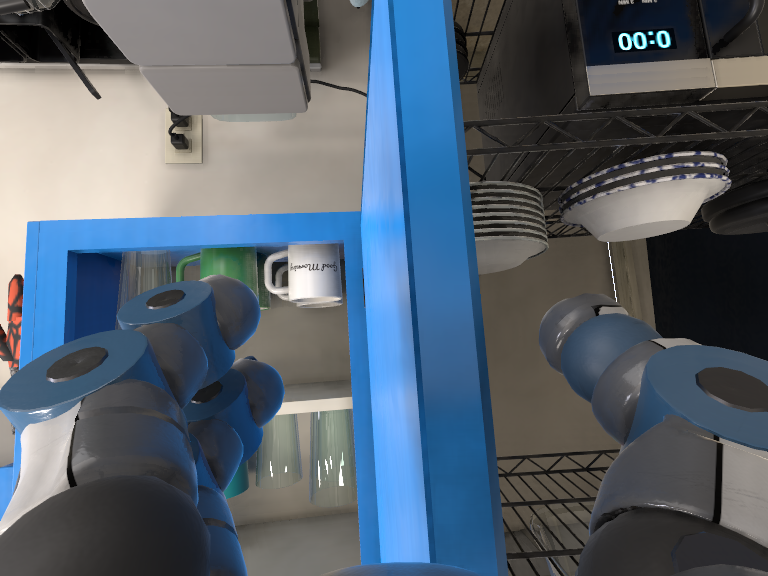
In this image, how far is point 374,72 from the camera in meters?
0.182

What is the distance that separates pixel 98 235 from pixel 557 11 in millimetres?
607

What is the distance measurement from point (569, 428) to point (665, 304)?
2.590ft

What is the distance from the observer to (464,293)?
101mm

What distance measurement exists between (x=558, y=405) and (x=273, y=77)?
1.998 meters

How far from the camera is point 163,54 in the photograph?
0.442 metres

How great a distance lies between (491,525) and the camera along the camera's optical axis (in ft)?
0.307

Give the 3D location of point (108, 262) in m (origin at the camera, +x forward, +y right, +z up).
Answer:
(0.616, -0.453, 0.042)

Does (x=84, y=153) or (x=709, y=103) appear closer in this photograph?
(x=709, y=103)

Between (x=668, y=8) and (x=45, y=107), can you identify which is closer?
(x=668, y=8)

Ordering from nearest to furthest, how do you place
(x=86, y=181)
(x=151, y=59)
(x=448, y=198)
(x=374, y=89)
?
1. (x=448, y=198)
2. (x=374, y=89)
3. (x=151, y=59)
4. (x=86, y=181)

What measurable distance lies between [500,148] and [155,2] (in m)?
0.373

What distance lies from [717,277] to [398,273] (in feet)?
5.187

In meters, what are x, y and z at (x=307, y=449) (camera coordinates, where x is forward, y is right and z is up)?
(0.701, -0.143, -0.302)

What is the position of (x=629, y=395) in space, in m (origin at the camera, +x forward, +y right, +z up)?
(0.076, 0.050, -0.022)

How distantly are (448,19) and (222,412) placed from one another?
13.1 centimetres

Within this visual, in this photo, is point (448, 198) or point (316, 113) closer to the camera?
point (448, 198)

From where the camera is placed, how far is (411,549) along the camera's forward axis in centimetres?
13.9

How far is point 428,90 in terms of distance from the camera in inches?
4.24

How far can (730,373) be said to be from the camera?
6.9 centimetres

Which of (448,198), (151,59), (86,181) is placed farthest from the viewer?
(86,181)

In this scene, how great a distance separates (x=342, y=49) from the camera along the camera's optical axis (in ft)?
2.719

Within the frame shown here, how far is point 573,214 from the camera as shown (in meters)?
0.464
